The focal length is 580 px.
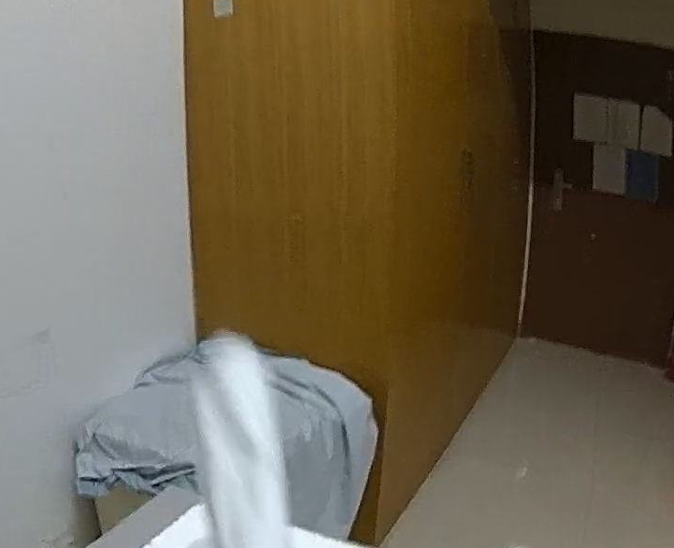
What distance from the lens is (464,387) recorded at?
7.610ft

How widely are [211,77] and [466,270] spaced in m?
1.121

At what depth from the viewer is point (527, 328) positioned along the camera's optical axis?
3717 millimetres

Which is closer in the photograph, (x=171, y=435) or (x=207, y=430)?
(x=207, y=430)

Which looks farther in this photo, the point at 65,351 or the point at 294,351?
the point at 294,351

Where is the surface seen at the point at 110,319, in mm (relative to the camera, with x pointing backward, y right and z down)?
(-1326, -549, 95)

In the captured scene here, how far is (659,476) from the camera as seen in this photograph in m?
2.007

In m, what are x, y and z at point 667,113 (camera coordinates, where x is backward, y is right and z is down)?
(-3.089, 2.057, -1.140)

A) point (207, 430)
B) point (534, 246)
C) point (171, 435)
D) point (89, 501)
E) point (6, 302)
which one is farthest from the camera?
point (534, 246)

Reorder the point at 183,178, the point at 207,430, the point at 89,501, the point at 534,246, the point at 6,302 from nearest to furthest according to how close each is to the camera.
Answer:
the point at 207,430 → the point at 6,302 → the point at 89,501 → the point at 183,178 → the point at 534,246

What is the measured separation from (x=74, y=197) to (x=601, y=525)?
1870 mm

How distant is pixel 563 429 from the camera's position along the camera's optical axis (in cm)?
239.7

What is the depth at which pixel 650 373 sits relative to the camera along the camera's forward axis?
3.236 metres

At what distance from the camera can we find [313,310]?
145.9 centimetres

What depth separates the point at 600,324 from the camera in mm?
3483

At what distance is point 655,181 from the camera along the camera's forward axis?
10.507 feet

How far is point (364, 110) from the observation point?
4.291 ft

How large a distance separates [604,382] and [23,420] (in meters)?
2.955

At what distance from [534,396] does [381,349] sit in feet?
5.536

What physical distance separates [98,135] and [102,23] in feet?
0.944

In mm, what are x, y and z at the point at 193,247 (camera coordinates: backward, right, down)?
(-1588, -397, -83)

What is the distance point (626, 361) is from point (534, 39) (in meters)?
2.146

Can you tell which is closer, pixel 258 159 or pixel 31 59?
pixel 31 59
